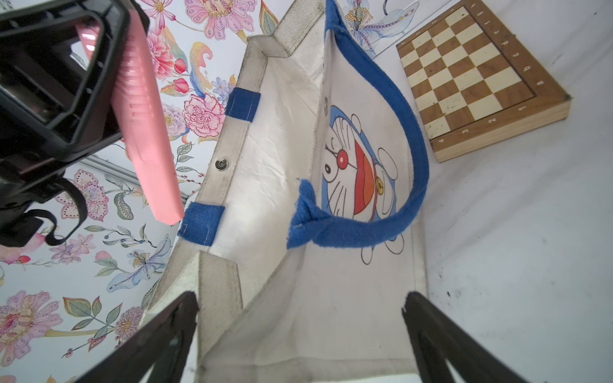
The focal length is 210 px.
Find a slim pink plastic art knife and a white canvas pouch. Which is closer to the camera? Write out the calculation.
Slim pink plastic art knife: at (146, 132), depth ≈ 14.6 cm
White canvas pouch: at (265, 166), depth ≈ 26.9 cm
Comparison: 14.6 < 26.9
Answer: slim pink plastic art knife
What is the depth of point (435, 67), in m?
0.322
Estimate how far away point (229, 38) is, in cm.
49.1
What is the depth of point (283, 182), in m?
0.269
